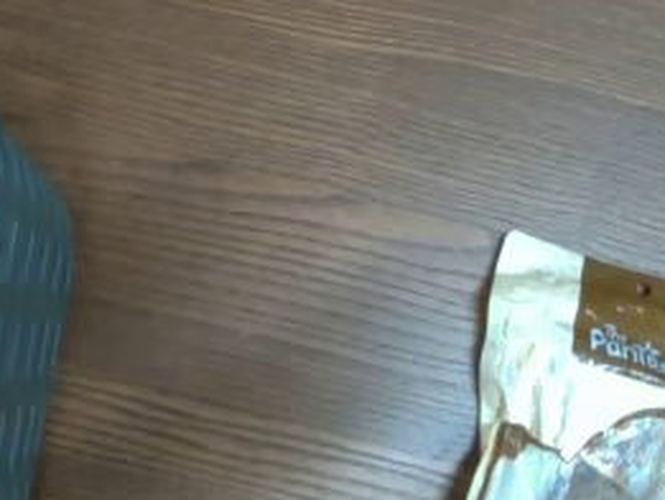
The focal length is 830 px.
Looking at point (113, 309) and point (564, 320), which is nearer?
point (564, 320)

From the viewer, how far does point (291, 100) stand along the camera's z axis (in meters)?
0.451

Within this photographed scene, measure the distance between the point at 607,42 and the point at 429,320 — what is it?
0.185 m

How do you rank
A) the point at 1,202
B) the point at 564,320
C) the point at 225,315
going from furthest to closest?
the point at 225,315, the point at 564,320, the point at 1,202

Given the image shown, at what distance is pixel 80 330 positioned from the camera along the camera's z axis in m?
0.435

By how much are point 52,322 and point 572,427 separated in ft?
0.838

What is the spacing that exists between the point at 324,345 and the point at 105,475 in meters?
0.129

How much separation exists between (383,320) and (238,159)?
0.379 ft

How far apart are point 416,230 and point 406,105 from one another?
0.226ft

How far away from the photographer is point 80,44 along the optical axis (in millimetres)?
456

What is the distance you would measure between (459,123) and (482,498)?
196mm

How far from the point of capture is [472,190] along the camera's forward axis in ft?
1.455

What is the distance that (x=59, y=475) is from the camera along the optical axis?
425mm

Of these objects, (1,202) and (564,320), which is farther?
(564,320)

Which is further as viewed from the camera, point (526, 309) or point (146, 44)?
point (146, 44)

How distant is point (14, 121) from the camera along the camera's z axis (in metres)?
0.450

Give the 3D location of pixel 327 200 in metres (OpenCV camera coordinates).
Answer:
(-0.002, -0.026, 0.443)

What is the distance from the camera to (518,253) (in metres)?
0.432

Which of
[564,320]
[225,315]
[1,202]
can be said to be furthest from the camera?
[225,315]

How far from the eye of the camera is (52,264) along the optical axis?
14.99 inches

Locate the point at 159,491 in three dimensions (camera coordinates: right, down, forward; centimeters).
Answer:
(-8.7, 12.2, 42.4)

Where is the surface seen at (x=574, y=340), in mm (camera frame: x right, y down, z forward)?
(119, 45, 402)

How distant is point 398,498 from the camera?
1.385 feet
